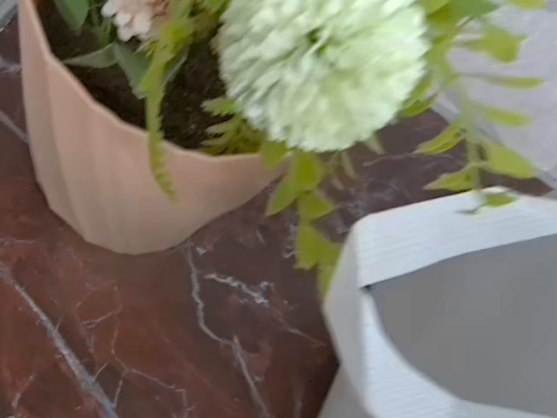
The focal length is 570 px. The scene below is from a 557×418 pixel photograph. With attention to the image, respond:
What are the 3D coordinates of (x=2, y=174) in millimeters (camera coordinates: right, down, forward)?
(-207, -24, 399)

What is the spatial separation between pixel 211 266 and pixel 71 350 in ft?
0.408

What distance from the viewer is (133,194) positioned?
30.5 centimetres

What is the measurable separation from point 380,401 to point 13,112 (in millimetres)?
358

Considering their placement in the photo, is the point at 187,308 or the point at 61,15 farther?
the point at 187,308

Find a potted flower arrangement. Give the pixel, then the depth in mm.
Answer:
(107, 158), 278 mm

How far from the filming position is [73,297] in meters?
0.391

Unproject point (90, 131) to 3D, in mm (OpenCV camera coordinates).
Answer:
(-92, -35, 266)

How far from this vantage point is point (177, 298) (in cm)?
42.8

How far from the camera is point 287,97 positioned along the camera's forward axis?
0.597ft

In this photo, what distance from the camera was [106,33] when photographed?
0.300 m

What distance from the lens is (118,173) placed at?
0.941ft

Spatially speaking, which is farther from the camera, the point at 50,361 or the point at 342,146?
the point at 50,361

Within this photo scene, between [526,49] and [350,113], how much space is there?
0.492m

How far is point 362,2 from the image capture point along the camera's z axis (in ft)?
0.563

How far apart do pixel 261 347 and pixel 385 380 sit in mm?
261

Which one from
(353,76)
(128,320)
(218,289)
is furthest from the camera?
(218,289)

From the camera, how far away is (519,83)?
0.637 m
